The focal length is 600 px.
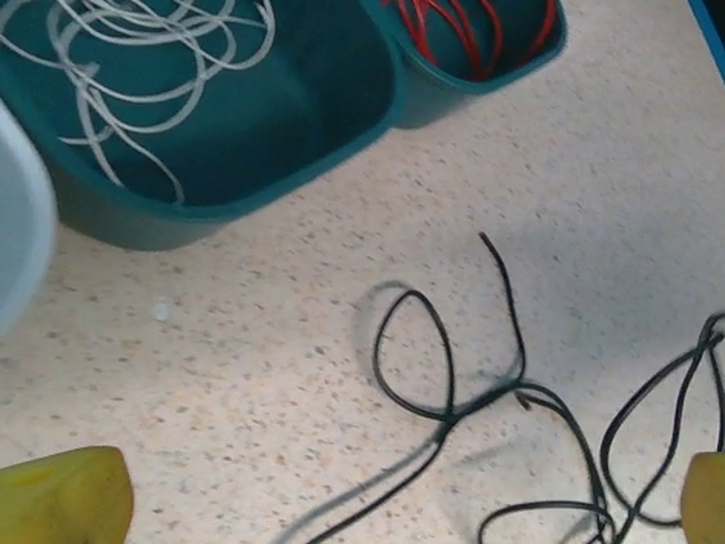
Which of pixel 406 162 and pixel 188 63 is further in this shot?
pixel 406 162

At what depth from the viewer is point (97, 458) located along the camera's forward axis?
8.9 cm

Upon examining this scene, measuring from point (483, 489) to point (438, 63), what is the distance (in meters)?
0.262

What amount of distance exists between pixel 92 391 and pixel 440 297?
17.7 cm

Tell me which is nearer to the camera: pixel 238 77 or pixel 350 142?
pixel 350 142

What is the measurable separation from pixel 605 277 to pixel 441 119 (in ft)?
0.552

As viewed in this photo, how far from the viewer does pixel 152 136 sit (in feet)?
0.887

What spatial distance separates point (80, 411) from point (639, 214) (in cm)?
41.2

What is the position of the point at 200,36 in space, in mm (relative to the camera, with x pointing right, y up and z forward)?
(-81, 117, 300)

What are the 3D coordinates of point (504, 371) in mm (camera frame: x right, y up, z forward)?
(80, -56, 335)

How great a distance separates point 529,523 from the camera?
30.7cm

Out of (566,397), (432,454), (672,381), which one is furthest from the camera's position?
(672,381)

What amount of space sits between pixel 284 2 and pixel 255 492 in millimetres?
233

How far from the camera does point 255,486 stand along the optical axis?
0.805 feet

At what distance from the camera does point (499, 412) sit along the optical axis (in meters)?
0.322

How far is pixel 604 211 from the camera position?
0.438 meters

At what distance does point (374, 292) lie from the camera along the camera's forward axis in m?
0.307

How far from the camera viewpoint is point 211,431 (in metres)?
0.244

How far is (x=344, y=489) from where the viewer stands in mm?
264

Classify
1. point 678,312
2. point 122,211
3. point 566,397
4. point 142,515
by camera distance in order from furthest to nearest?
point 678,312, point 566,397, point 142,515, point 122,211

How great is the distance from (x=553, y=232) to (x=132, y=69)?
0.272 metres

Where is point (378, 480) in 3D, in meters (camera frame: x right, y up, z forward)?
(0.008, -0.095, 0.274)

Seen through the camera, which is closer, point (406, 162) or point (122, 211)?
point (122, 211)
